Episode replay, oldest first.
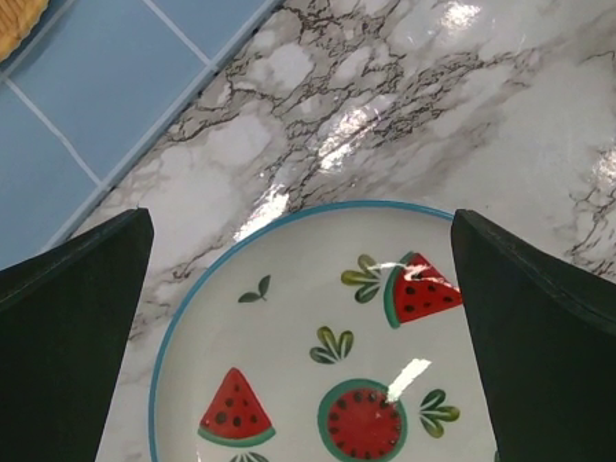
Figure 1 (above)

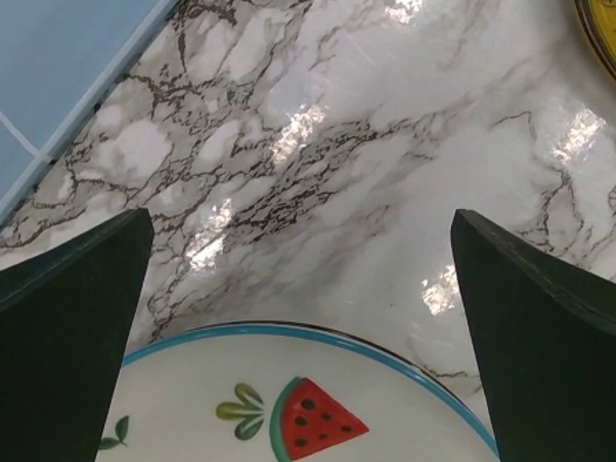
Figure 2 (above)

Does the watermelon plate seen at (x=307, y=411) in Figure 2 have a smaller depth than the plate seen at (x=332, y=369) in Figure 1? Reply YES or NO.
YES
